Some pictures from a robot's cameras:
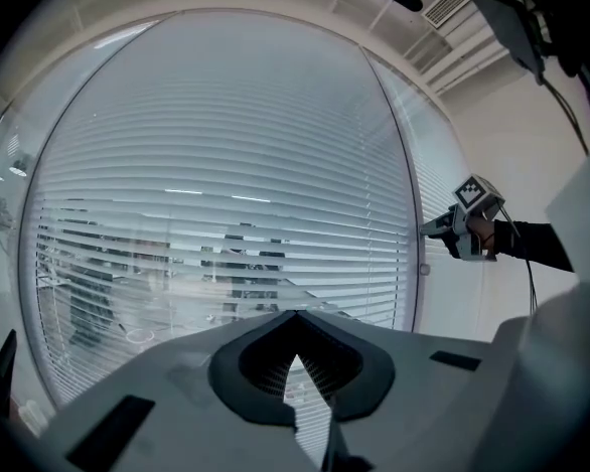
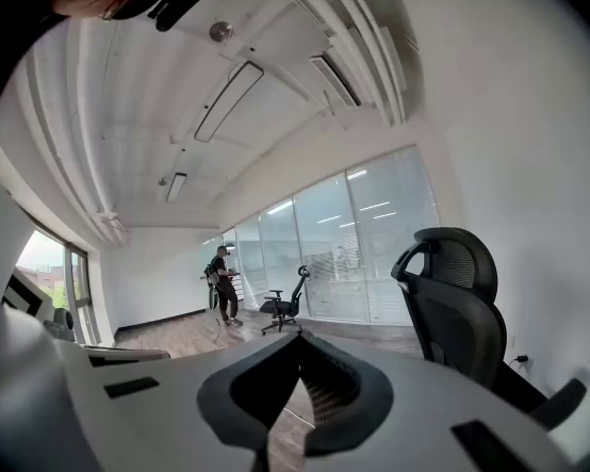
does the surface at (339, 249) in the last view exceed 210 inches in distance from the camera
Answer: no
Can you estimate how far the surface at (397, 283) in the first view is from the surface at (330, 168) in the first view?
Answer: approx. 11.9 inches
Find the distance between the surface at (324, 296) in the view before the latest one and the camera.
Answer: approx. 9.7 inches
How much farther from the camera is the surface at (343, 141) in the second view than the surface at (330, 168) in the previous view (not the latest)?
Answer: 83.0 inches
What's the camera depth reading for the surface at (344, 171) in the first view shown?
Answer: approx. 11.5 inches
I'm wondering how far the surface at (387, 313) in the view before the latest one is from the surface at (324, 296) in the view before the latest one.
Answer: approx. 7.2 inches
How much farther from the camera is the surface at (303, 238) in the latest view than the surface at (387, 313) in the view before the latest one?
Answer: 101.5 inches
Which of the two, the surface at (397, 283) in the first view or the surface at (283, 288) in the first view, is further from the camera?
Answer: the surface at (397, 283) in the first view
